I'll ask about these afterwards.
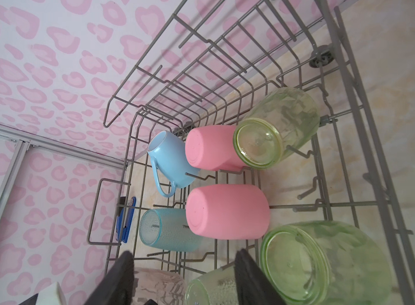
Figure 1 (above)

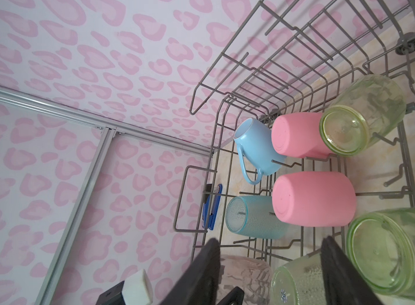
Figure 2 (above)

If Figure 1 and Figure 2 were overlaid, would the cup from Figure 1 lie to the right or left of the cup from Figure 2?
left
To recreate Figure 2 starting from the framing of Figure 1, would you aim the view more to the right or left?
left
